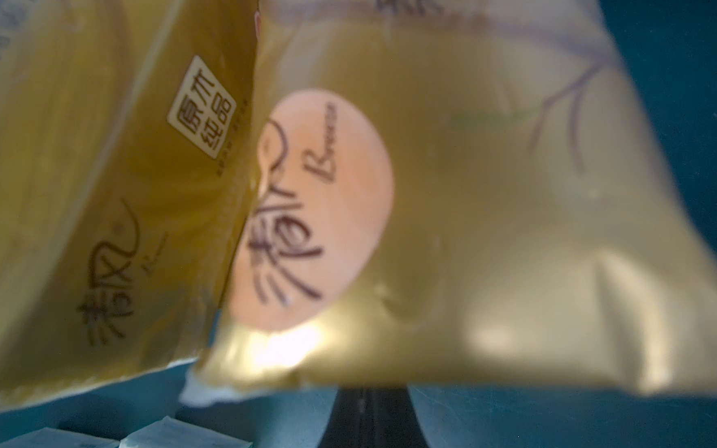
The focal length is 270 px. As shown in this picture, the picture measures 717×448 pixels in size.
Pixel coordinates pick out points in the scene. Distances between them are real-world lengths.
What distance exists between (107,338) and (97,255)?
0.021m

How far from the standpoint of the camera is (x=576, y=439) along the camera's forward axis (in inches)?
8.64

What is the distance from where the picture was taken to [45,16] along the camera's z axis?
6.7cm

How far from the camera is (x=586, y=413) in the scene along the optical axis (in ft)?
0.731

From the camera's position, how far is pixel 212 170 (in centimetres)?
9.8

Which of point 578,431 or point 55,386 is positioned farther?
point 578,431

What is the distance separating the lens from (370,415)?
66 mm

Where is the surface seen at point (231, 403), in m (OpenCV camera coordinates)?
(-0.118, 0.155, 0.262)

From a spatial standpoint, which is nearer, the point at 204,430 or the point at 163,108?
the point at 163,108

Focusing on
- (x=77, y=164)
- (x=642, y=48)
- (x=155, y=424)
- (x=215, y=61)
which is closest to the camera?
(x=77, y=164)

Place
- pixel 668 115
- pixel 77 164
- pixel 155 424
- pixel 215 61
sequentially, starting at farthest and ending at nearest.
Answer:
pixel 668 115
pixel 155 424
pixel 215 61
pixel 77 164

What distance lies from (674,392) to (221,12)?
1.198ft

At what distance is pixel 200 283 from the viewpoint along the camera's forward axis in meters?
0.101

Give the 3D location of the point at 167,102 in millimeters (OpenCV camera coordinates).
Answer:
(-55, -33, 78)

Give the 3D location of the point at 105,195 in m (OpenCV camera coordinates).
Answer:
(-0.061, -0.007, 0.066)

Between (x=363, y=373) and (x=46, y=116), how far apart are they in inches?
3.67

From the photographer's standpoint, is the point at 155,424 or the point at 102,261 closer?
the point at 102,261

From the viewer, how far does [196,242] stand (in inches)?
3.78

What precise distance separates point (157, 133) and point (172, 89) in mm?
13

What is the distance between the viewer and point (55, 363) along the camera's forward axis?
62mm

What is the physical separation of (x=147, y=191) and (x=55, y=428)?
1.206 feet

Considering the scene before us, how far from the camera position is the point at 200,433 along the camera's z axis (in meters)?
0.254

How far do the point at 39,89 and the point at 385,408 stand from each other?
0.353 ft
